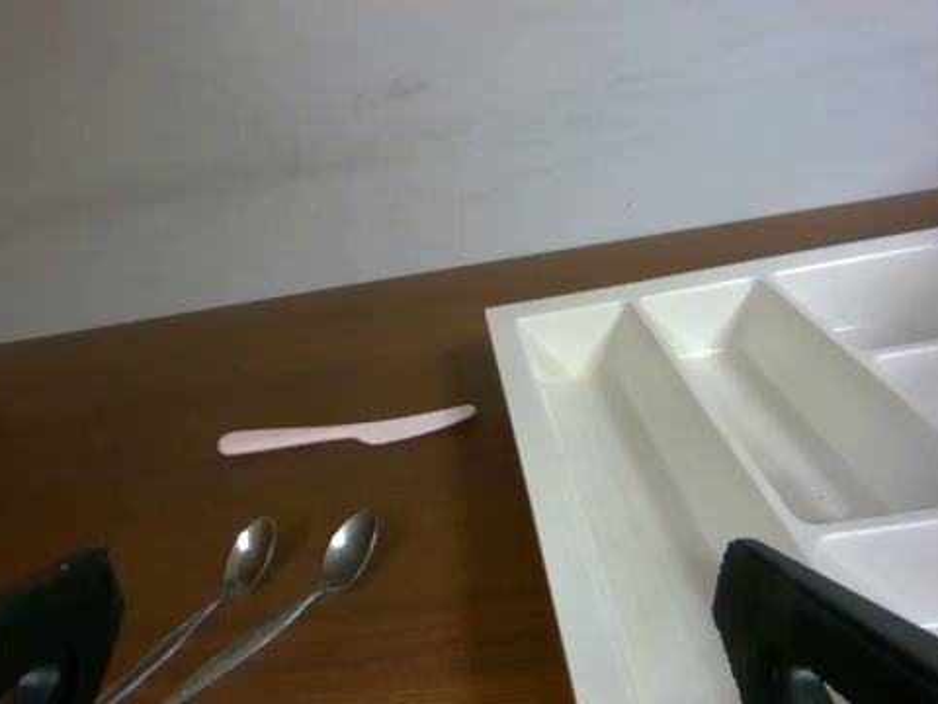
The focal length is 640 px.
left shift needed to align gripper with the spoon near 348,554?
Yep
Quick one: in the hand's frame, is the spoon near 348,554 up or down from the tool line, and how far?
0.155 m down
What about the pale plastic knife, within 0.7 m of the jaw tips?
Yep
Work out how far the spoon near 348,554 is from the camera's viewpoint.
0.314 m
